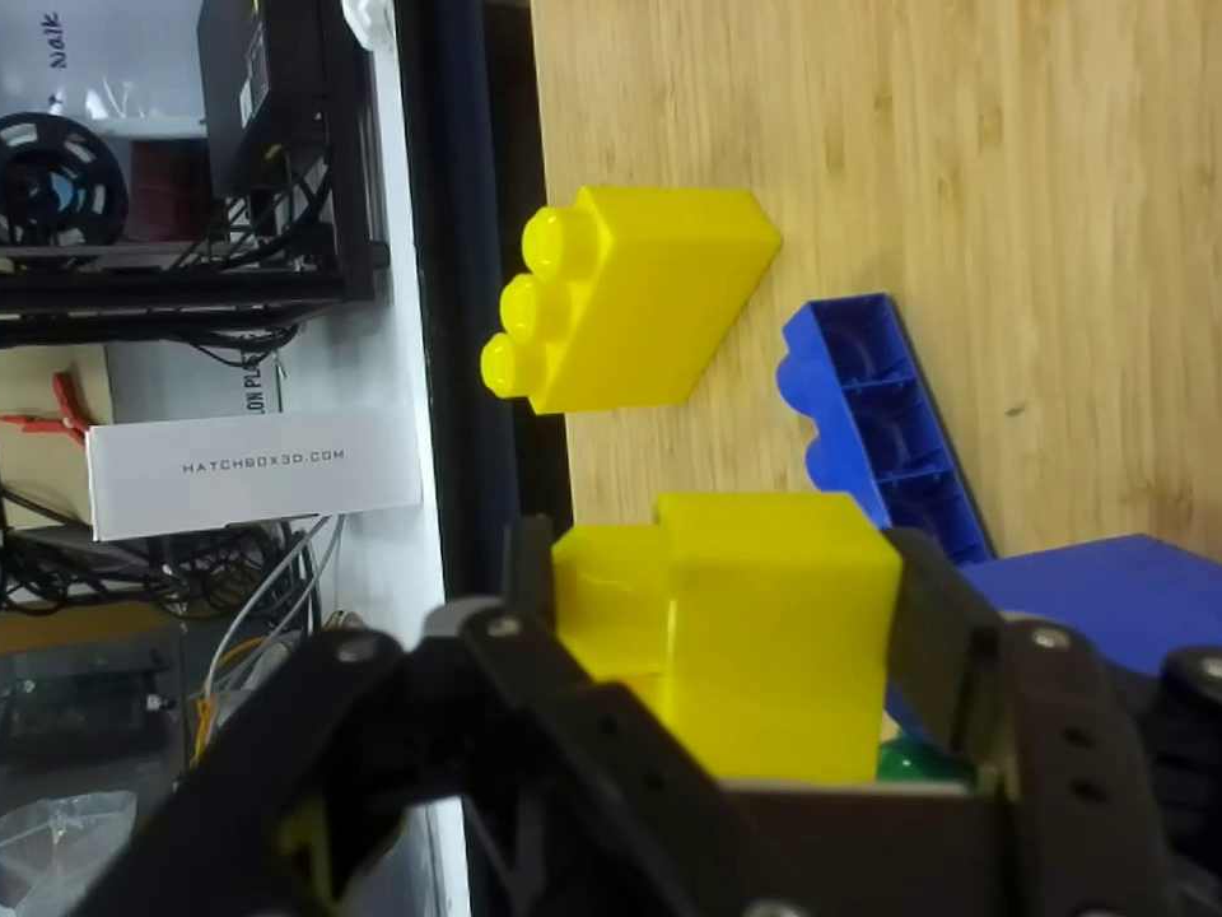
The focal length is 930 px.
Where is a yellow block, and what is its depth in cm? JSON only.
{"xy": [649, 256], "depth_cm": 35.2}
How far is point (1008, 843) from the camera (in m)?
0.088
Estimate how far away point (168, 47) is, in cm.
100.9
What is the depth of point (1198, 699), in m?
0.114
